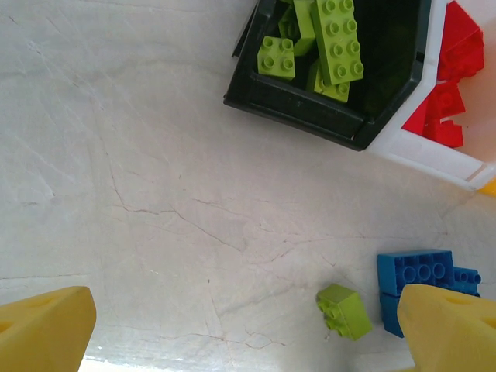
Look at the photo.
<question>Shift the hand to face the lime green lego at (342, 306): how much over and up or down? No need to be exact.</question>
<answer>3 inches to the right, then 4 inches down.</answer>
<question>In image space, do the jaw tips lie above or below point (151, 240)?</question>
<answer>Below.</answer>
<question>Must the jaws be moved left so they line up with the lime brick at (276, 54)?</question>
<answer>No.</answer>
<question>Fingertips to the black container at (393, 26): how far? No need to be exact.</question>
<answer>About 10 inches.</answer>
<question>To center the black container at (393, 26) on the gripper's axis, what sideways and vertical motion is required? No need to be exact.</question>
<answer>5 inches to the right, then 3 inches up.</answer>
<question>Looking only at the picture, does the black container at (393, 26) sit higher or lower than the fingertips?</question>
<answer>Higher.</answer>
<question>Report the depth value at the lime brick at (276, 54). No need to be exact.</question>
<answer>About 9 inches.</answer>
